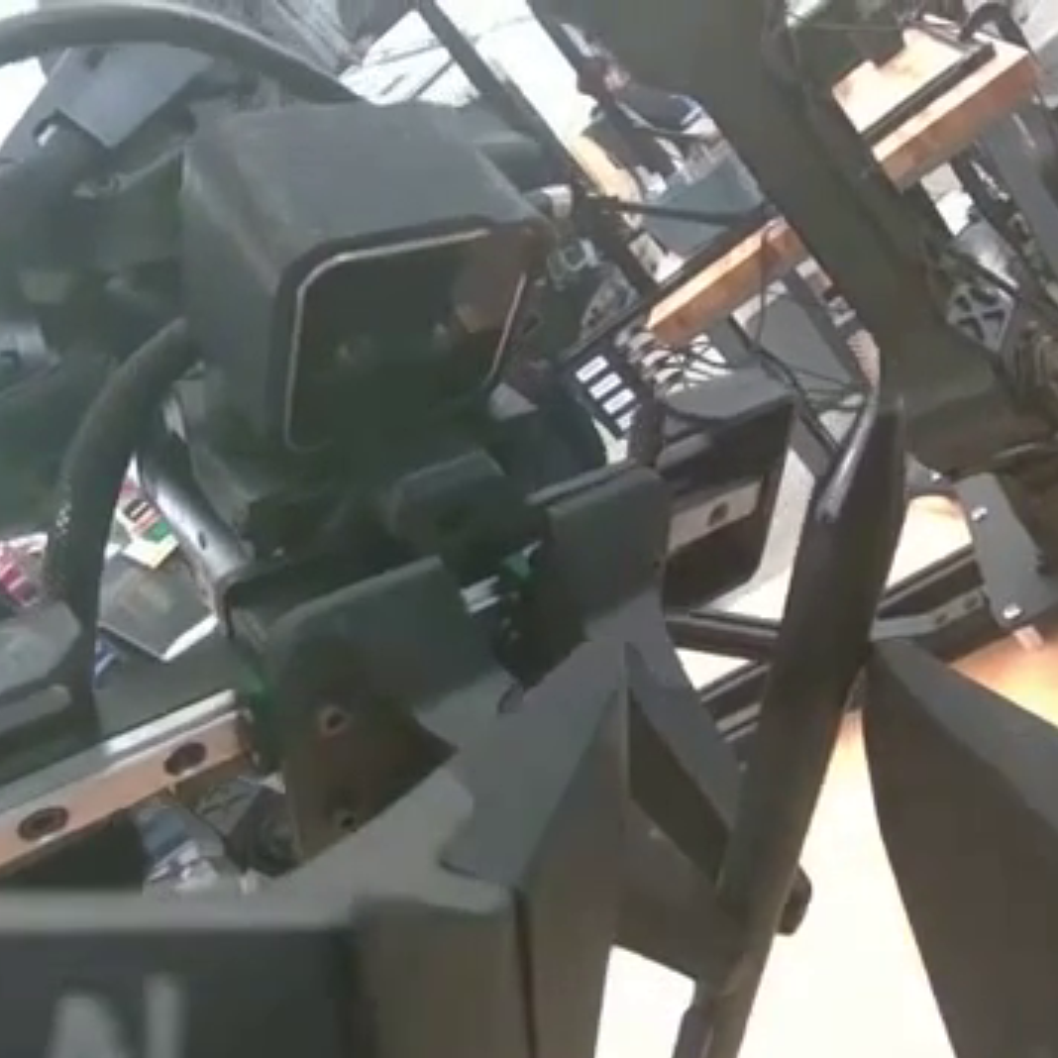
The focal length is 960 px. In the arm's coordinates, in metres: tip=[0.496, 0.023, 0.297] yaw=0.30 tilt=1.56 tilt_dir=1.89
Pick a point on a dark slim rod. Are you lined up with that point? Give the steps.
Dark slim rod: at (845, 509)
Spot straight below the gripper: (777, 721)
Error right in the image: about 0.021 m
Error up in the image: about -0.001 m
Image right, in the arm's axes = (cos(yaw), sin(yaw)) = (cos(0.30), sin(0.30)) = (0.955, 0.296)
Image up, in the arm's axes = (-sin(yaw), cos(yaw)) = (-0.296, 0.955)
Move = error right * image right + error up * image up = 0.021 * (0.955, 0.296) + (-0.001) * (-0.296, 0.955) = (0.020, 0.005) m
Goal = tip + move = (0.496, 0.023) + (0.020, 0.005) = (0.516, 0.028) m
Length of the move = sqrt(0.020^2 + 0.005^2) = 0.021 m
Lined up (within 0.02 m)? 0.021 >= 0.02, so no
